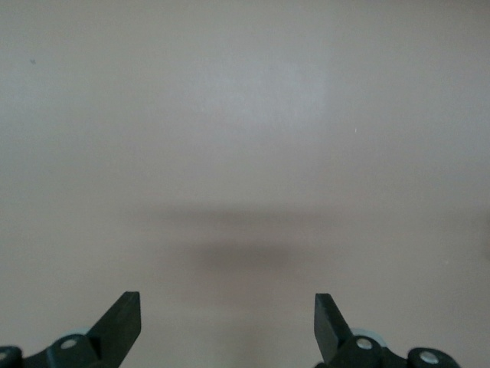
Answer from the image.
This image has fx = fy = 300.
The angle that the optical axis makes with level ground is 82 deg.
